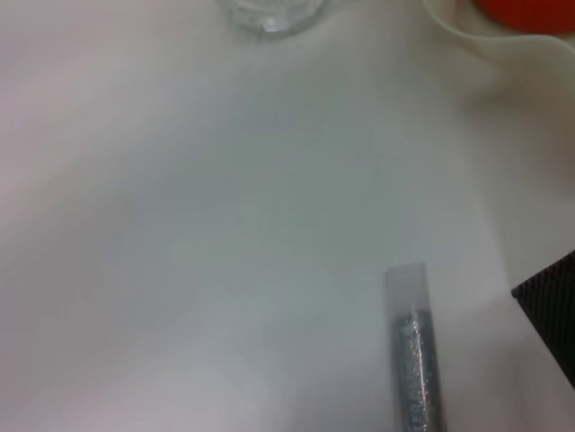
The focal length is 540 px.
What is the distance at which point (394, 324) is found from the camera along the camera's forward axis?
0.667 feet

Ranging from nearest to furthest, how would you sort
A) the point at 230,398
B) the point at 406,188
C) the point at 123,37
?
1. the point at 230,398
2. the point at 406,188
3. the point at 123,37

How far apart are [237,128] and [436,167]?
85 mm

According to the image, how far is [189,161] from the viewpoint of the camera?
0.753ft

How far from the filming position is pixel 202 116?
237 mm

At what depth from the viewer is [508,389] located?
19.5 cm

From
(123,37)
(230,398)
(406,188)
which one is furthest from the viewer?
(123,37)

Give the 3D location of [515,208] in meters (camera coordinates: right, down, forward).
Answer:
(0.088, -0.004, 0.218)

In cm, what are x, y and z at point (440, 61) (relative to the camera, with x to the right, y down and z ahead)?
(6.5, -6.9, 24.4)

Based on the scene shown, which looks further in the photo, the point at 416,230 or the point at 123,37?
the point at 123,37

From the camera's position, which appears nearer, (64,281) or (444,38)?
(64,281)

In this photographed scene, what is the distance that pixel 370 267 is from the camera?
211 millimetres

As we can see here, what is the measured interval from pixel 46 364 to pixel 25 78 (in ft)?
0.420

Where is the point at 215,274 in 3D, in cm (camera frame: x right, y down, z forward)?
(-3.0, 2.2, 21.2)

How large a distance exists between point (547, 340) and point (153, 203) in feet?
0.521

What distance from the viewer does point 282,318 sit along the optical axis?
20.5cm

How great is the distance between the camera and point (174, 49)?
0.250m

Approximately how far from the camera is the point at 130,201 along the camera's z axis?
223 mm

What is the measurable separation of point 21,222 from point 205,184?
0.075 meters

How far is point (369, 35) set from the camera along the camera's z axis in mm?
250

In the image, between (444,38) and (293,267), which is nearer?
(293,267)

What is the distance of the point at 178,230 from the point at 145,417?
2.75 inches

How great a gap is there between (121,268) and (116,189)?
0.034 m
